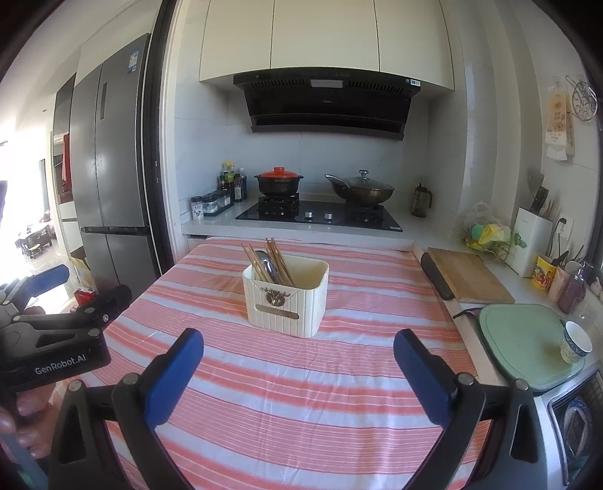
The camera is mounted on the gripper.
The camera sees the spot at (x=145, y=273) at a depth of 1.074 metres.
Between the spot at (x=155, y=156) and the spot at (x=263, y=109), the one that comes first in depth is the spot at (x=155, y=156).
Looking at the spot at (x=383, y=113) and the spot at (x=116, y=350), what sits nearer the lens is the spot at (x=116, y=350).
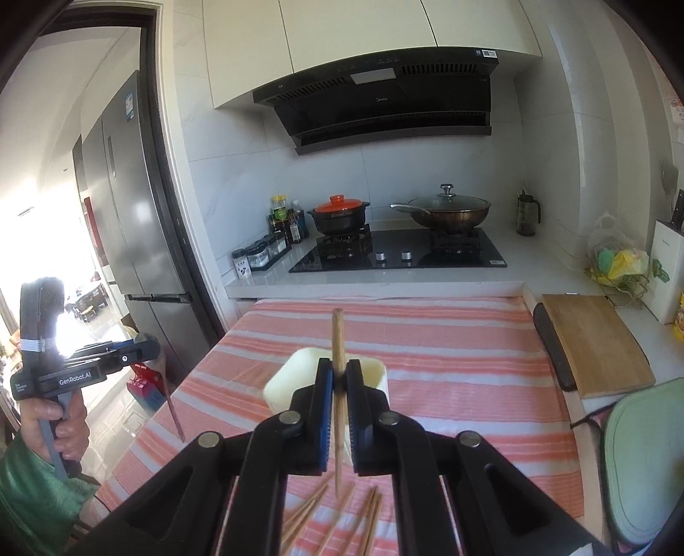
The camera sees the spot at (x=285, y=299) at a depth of 0.873 metres.
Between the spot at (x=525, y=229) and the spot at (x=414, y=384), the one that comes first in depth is the spot at (x=414, y=384).
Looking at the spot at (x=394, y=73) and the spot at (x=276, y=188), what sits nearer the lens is the spot at (x=394, y=73).
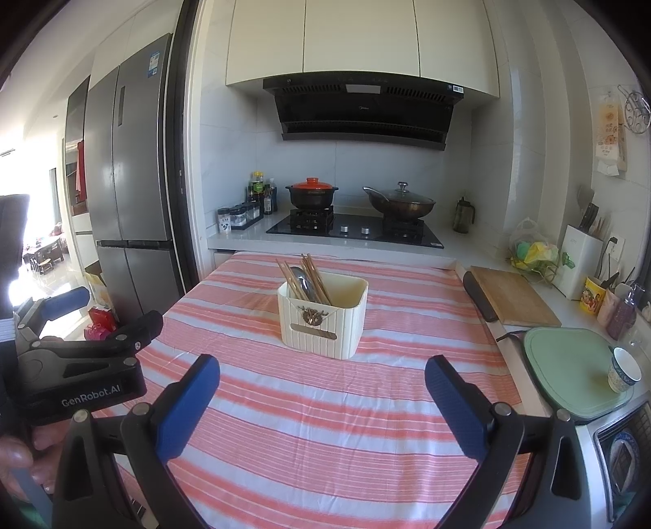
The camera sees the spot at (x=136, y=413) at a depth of 0.064 metres.
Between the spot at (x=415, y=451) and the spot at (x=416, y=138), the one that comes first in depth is the spot at (x=415, y=451).
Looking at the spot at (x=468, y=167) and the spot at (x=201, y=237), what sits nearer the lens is the spot at (x=201, y=237).
